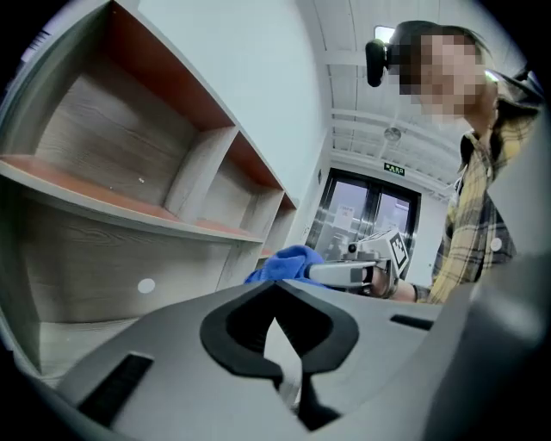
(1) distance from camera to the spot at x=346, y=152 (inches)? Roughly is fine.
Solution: 75
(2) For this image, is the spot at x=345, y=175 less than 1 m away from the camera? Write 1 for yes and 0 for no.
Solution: 0
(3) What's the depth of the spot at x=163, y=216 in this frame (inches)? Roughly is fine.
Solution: 7
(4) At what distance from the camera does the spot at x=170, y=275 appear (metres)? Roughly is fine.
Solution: 0.31
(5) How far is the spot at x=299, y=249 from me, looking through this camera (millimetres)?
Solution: 170
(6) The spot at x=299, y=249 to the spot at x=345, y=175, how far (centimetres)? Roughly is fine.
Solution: 274
